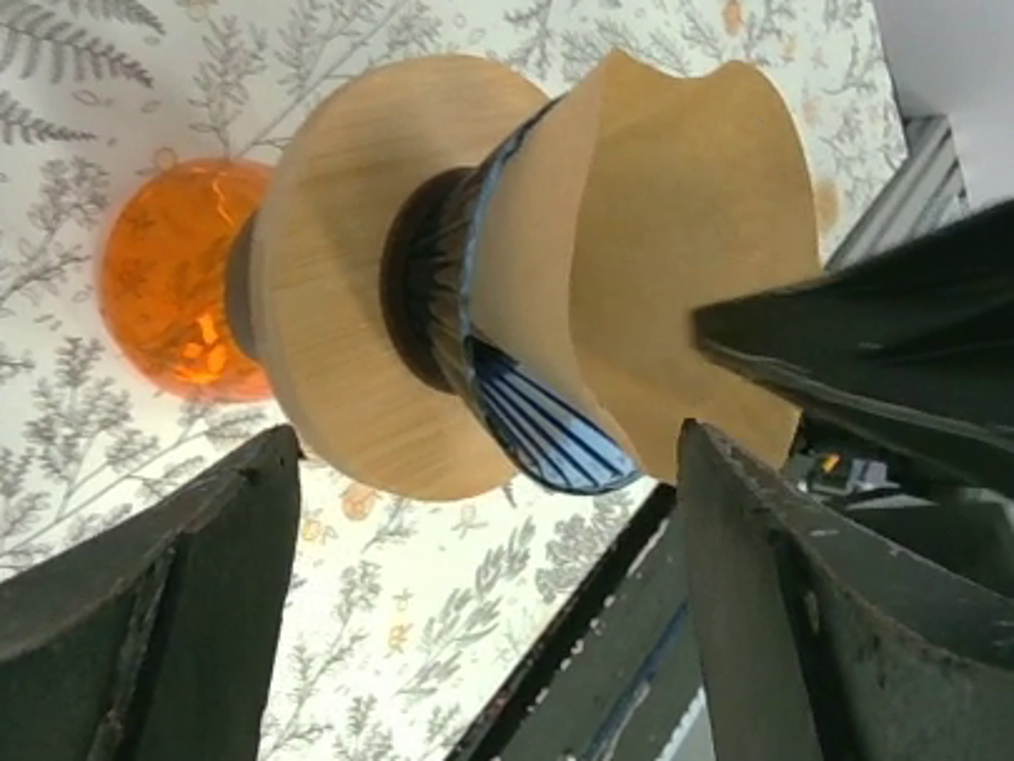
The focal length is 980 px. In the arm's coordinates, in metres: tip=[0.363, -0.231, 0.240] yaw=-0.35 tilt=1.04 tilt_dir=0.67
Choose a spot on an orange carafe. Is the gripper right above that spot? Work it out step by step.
Orange carafe: pixel (169, 244)
Going straight down, the gripper lands at: (22, 362)
Gap right in the picture ≈ 0.050 m
Gap up in the picture ≈ 0.039 m
Picture right, in the arm's axes = (cos(yaw), sin(yaw)) = (cos(-0.35), sin(-0.35)) = (0.939, -0.343)
Picture up, in the arm's axes = (-sin(yaw), cos(yaw)) = (0.343, 0.939)
Move = gap right × picture right + gap up × picture up = 0.050 × (0.939, -0.343) + 0.039 × (0.343, 0.939) = (0.060, 0.019) m
Target = tip + move = (0.363, -0.231) + (0.060, 0.019) = (0.423, -0.212) m
Length of the move = √(0.060² + 0.019²) = 0.063 m
Lined up (within 0.02 m)? 0.063 ≥ 0.02, so no
